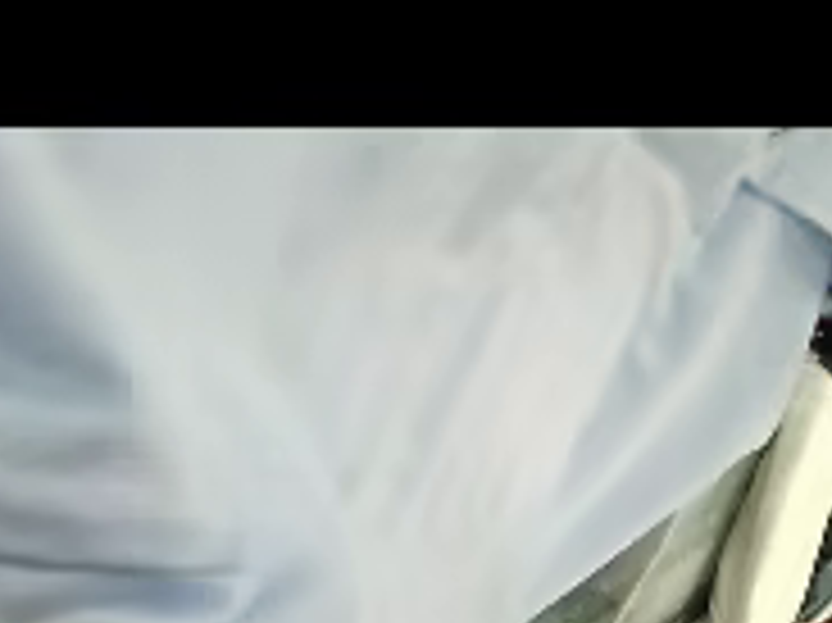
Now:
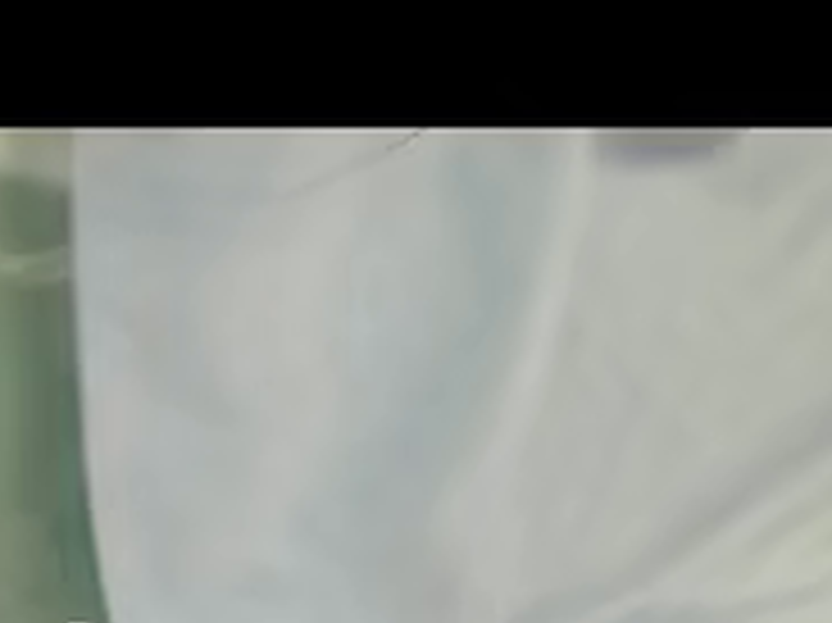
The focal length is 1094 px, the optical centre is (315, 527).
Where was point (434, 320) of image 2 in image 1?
out of view
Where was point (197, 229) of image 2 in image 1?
out of view
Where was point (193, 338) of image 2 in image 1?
out of view
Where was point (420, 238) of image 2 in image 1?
out of view
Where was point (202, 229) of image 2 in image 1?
out of view
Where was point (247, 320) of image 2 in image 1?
out of view
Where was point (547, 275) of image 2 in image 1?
out of view
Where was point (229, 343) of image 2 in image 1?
out of view
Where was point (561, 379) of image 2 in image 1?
out of view
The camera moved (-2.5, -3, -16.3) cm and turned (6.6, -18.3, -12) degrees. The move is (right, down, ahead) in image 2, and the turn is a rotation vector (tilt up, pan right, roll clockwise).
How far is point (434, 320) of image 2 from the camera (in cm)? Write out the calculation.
In image 1: out of view, so can't triangulate
Depth by eye ≈ 31.1 cm
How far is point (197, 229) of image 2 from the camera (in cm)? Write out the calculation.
In image 1: out of view, so can't triangulate
Depth by eye ≈ 26.4 cm
